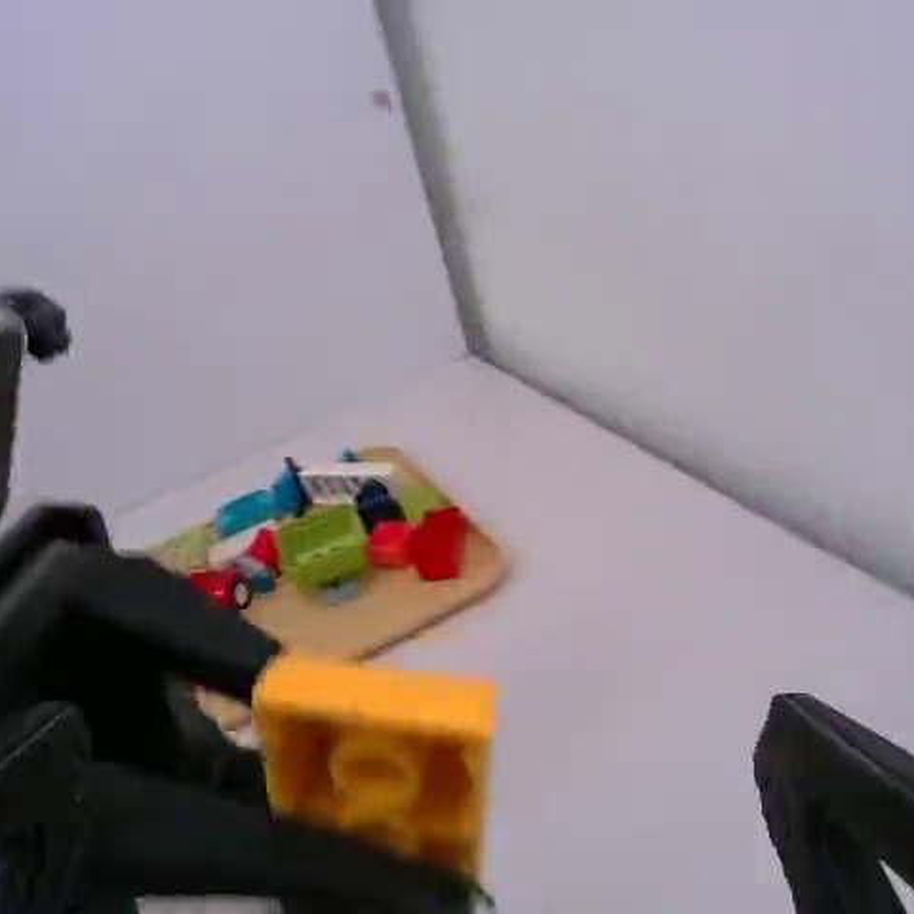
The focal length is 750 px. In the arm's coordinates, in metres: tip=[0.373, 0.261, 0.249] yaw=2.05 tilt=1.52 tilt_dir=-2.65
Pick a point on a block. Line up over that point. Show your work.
Block: pixel (377, 764)
Spot straight below the gripper: (446, 789)
Gap right in the picture ≈ -0.009 m
Gap up in the picture ≈ 0.006 m
Picture right, in the arm's axes = (cos(yaw), sin(yaw)) = (cos(2.05), sin(2.05)) = (-0.461, 0.887)
Picture up, in the arm's axes = (-sin(yaw), cos(yaw)) = (-0.887, -0.461)
Move = gap right × picture right + gap up × picture up = -0.009 × (-0.461, 0.887) + 0.006 × (-0.887, -0.461) = (-0.001, -0.011) m
Target = tip + move = (0.373, 0.261) + (-0.001, -0.011) = (0.372, 0.250) m
Distance to move = √((-0.001)² + (-0.011)²) = 0.011 m
Lined up before moving (within 0.02 m)? 0.011 < 0.02, so yes
